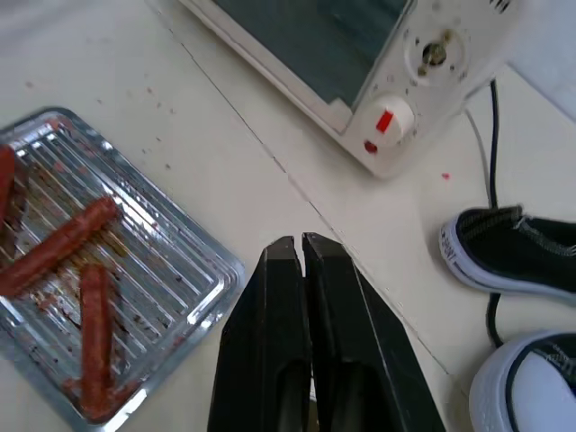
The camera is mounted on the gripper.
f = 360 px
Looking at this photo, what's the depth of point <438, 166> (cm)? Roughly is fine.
38 cm
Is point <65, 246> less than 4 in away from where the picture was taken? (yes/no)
no
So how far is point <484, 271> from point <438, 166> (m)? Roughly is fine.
0.13 m
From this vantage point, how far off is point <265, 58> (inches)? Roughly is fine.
14 in
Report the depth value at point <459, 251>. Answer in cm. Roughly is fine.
30 cm
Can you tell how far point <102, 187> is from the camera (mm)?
293 mm
